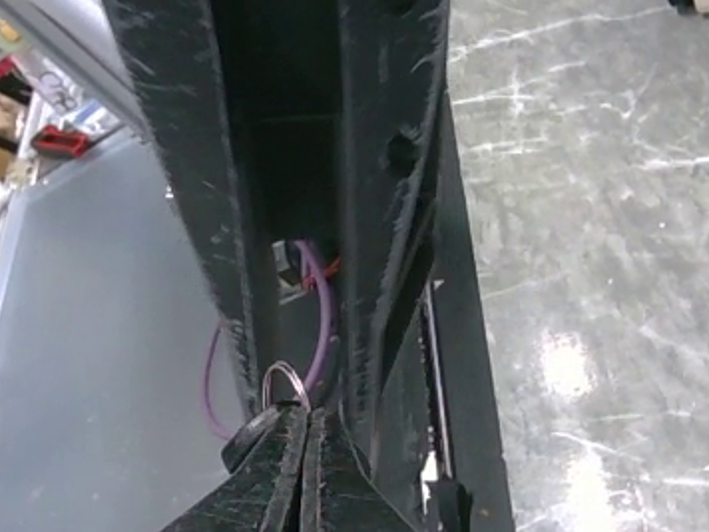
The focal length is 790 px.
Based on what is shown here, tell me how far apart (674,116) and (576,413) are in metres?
0.20

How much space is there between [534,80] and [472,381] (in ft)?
0.78

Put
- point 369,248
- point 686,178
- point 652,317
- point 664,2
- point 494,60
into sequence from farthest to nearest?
point 494,60 > point 664,2 > point 686,178 > point 652,317 > point 369,248

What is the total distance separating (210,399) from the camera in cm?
59.3

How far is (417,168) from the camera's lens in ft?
0.56

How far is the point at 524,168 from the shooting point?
1.797 ft

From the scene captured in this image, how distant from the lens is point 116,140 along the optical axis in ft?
2.94

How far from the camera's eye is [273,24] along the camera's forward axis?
167mm

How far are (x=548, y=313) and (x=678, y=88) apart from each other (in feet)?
0.56

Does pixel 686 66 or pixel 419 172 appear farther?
pixel 686 66

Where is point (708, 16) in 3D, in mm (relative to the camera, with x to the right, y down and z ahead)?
(232, -163, 530)

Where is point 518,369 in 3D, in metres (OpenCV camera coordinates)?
(0.098, 0.062, 0.467)

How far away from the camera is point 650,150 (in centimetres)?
49.8

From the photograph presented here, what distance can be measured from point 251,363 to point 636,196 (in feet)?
1.20

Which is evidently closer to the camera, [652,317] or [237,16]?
[237,16]

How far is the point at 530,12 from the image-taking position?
62.9 centimetres

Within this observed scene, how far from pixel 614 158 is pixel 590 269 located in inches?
3.26

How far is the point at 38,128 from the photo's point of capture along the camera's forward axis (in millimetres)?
1027

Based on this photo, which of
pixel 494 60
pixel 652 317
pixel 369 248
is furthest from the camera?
pixel 494 60

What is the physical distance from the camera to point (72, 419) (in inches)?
26.66

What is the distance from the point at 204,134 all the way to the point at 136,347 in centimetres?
54.3

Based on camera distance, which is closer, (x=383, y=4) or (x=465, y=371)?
(x=383, y=4)

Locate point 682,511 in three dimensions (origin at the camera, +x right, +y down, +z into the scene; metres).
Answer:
(0.160, 0.120, 0.376)
